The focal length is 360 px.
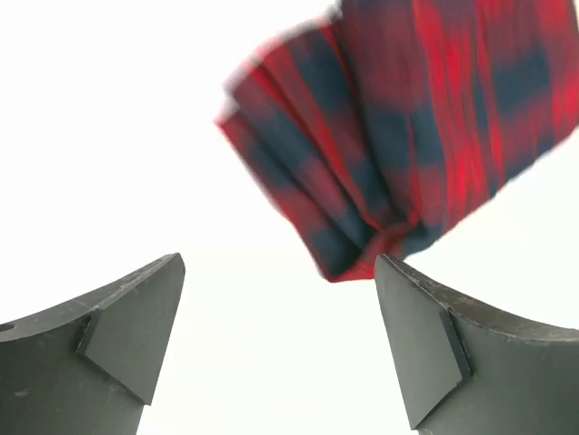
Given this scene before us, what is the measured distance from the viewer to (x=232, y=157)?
10.08 inches

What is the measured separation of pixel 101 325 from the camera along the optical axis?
8.7 cm

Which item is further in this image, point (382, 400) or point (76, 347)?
point (382, 400)

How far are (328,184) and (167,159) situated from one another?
0.388 ft

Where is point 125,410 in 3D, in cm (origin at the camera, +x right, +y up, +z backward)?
(-4.6, -5.4, -9.9)

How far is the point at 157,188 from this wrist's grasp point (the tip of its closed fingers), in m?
0.126

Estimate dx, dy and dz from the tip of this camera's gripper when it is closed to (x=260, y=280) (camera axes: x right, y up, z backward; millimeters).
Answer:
(-16, -30, -115)

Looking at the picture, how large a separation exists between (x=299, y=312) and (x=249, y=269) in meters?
0.054

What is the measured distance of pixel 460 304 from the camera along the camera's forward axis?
0.087m

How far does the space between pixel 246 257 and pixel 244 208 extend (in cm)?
3.6

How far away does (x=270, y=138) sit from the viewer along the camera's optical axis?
0.857ft

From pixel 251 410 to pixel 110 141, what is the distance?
8.47 inches

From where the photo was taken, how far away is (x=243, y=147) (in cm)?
25.9

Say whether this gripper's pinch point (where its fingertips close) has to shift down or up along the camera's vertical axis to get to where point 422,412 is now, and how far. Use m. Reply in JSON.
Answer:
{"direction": "down", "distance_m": 0.038}

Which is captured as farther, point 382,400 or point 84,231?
point 382,400

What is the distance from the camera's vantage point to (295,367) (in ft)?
0.905

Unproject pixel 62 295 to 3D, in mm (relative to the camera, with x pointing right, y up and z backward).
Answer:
(-140, -48, -216)

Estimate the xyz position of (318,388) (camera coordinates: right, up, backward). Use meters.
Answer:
(0.024, -0.138, -0.284)

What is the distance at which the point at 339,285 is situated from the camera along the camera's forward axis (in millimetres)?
291

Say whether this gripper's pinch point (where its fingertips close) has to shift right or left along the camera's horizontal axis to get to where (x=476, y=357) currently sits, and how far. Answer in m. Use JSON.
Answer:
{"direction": "right", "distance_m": 0.043}

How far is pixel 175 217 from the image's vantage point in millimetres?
242

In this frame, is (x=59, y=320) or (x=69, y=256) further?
(x=69, y=256)

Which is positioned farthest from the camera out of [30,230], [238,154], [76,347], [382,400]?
[382,400]

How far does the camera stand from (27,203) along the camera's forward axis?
21.1cm

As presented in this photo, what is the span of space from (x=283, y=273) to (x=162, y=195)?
0.105m

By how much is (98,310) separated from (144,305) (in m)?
0.025

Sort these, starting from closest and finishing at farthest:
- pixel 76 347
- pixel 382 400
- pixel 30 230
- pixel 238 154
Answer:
pixel 76 347, pixel 30 230, pixel 238 154, pixel 382 400
